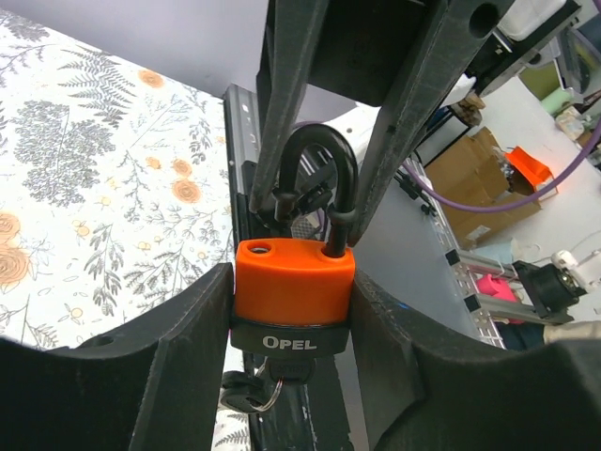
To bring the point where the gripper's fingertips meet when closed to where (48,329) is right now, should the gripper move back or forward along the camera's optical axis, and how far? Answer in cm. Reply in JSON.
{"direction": "forward", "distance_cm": 16.6}

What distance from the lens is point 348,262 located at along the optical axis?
12.6 cm

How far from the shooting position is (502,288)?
0.861 m

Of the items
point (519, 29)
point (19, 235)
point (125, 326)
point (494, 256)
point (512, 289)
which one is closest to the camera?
point (125, 326)

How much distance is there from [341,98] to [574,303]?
72.9cm

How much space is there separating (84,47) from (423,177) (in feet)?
2.503

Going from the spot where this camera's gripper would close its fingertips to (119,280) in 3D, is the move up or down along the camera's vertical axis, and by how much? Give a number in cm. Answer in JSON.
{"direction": "down", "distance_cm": 3.5}

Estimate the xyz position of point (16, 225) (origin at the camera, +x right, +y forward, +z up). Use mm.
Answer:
(-263, 346, 4)

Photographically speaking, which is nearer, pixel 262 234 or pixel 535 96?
pixel 262 234

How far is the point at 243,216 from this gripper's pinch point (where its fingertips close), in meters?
0.375

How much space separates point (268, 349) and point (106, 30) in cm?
60.8

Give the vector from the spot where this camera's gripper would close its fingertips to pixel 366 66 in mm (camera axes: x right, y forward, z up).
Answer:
(33, 9, 88)

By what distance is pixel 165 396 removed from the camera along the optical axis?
0.067 metres

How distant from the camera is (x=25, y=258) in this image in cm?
33.5

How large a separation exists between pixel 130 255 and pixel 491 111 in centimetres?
258.9

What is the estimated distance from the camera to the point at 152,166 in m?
0.478

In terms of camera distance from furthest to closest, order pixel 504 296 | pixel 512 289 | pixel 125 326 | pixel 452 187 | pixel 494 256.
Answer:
pixel 452 187 > pixel 494 256 > pixel 512 289 > pixel 504 296 > pixel 125 326

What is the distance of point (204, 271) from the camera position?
43.7cm

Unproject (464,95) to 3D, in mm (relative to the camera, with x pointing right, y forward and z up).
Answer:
(210, 449, 164)

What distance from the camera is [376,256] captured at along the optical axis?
2.138 feet

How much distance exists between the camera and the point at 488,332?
0.740 metres

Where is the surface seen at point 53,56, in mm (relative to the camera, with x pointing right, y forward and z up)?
(-319, 483, 228)

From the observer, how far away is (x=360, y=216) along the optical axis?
126 millimetres

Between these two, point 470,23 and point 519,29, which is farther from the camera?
point 519,29

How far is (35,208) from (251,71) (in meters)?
0.446

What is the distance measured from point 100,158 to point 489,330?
0.762 m

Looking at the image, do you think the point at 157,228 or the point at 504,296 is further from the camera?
the point at 504,296
